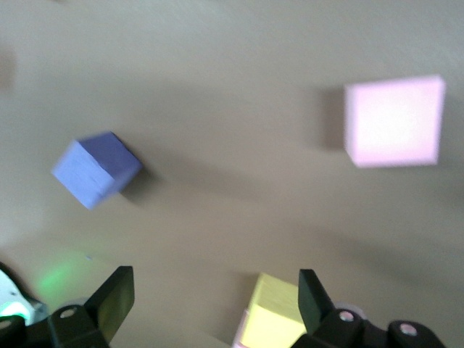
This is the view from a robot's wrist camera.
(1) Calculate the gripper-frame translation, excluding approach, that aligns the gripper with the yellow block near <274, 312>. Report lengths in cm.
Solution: 5.4 cm to the right, 9.7 cm down
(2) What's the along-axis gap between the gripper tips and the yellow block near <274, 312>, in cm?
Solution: around 13.3 cm
